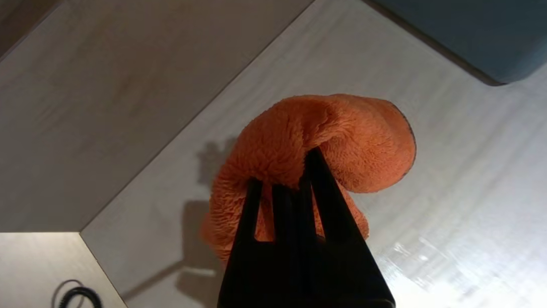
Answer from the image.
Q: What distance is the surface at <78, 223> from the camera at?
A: 265 millimeters
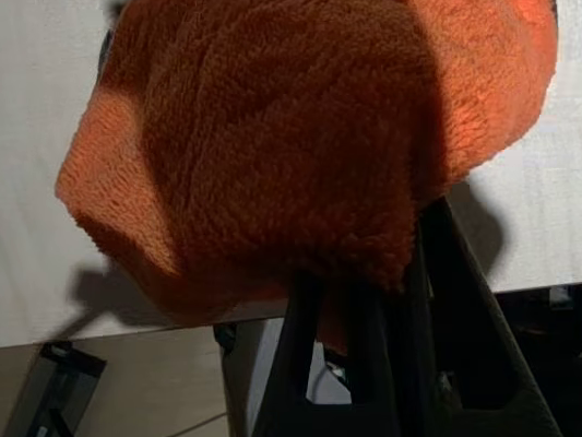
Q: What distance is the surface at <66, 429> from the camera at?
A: 1168 millimeters
